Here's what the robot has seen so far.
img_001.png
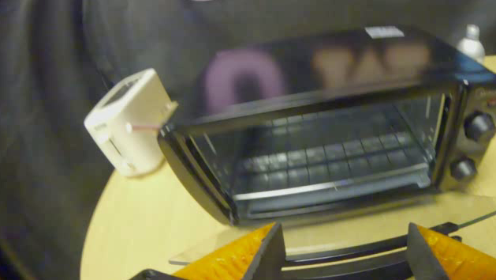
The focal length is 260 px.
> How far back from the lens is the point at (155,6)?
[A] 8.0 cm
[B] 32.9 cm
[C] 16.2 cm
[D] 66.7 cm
D
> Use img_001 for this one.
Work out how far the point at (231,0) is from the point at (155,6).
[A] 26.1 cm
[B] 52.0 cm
A
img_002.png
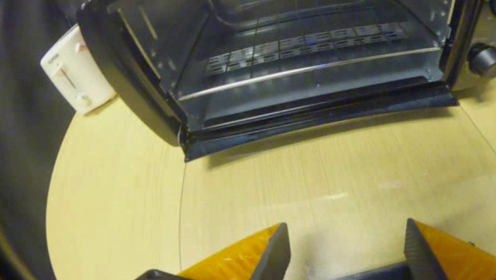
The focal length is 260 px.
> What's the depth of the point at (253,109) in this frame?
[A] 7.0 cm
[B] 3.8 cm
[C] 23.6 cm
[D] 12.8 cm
C
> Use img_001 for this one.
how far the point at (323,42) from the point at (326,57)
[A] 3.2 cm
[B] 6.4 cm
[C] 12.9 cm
B
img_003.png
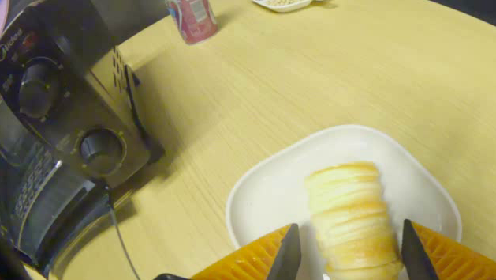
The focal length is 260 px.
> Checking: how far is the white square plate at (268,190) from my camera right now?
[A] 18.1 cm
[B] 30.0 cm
A
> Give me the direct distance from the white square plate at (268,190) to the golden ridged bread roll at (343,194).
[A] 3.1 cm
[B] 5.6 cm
B
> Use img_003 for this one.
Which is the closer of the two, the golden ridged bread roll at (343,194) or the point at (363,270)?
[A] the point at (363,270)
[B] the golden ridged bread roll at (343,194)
A
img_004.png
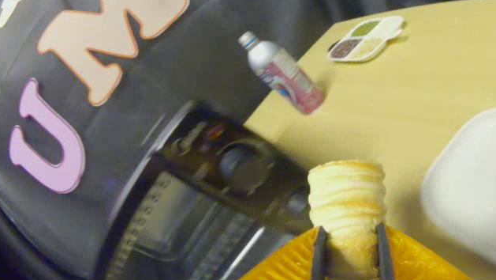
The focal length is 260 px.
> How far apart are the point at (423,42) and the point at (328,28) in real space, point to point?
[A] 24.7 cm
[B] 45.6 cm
B
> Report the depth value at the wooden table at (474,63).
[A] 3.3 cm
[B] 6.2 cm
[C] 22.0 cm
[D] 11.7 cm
C
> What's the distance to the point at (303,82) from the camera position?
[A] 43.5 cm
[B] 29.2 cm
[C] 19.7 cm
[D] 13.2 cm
A
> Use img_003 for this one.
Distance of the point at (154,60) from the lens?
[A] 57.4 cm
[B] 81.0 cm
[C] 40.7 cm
C
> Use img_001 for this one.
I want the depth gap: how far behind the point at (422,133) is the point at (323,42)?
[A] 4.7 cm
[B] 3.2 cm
A
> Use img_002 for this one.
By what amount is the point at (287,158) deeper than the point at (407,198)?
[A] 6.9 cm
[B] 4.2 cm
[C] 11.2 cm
A
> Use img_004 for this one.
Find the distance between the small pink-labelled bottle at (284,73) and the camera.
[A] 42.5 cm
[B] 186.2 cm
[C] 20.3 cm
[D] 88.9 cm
A
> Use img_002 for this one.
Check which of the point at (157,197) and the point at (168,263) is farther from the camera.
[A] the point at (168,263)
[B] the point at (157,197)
B
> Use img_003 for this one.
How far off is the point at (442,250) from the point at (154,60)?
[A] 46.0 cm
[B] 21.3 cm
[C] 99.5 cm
A
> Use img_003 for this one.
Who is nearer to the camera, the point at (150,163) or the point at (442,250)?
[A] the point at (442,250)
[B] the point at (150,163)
A
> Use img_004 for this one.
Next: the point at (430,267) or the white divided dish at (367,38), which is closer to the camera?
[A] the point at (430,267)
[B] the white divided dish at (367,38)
A
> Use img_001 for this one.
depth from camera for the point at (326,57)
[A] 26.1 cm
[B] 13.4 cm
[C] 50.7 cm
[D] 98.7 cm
A
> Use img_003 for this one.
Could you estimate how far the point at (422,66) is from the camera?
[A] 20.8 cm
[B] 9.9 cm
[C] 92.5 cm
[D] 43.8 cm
A
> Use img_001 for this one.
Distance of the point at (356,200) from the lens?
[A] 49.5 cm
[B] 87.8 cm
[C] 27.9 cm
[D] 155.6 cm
C
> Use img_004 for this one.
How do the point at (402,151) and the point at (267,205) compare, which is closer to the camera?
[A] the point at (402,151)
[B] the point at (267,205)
B
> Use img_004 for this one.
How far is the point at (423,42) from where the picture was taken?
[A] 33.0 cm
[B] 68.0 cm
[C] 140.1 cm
A
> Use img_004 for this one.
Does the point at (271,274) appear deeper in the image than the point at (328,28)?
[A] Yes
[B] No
B
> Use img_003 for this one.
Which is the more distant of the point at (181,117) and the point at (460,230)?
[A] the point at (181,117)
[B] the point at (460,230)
A
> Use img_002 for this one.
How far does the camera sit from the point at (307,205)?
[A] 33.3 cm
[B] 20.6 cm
B
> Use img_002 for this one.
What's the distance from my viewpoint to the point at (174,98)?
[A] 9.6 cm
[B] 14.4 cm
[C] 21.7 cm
C
